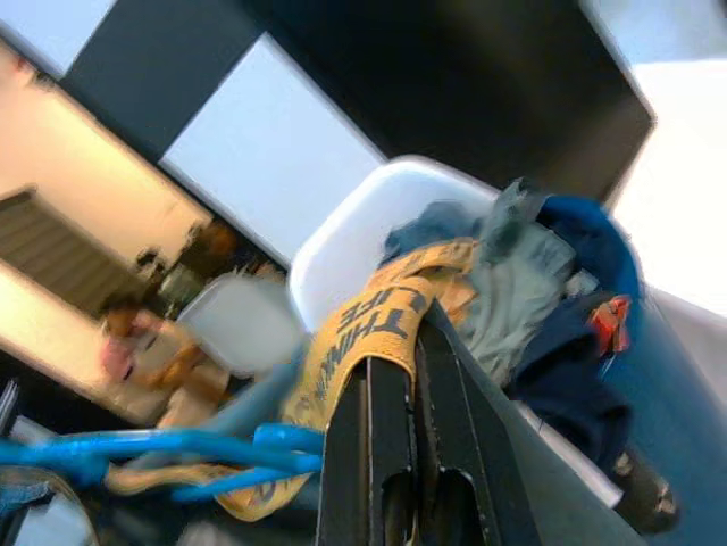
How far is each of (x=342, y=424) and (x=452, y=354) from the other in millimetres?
26

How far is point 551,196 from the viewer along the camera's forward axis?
0.414 metres

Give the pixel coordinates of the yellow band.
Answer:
(375, 323)

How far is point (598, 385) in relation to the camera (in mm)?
283

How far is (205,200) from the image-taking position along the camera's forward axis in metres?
1.016

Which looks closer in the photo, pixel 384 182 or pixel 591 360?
pixel 591 360

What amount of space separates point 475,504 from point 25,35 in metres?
1.123

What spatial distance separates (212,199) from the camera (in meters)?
1.022

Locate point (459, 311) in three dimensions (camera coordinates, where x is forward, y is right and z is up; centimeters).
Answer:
(40.4, 8.3, -4.0)

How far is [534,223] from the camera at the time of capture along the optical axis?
0.417 metres

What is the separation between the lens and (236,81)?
3.070 feet

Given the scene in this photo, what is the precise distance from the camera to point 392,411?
0.075 m

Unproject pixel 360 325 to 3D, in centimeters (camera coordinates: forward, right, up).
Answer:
(10.2, -0.1, -1.3)

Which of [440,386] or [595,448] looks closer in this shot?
[440,386]

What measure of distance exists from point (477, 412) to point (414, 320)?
2.7cm

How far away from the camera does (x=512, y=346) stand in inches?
14.03

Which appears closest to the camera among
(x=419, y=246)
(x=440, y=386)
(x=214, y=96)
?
(x=440, y=386)

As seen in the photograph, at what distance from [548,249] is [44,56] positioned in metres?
0.971

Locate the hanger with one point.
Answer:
(170,449)
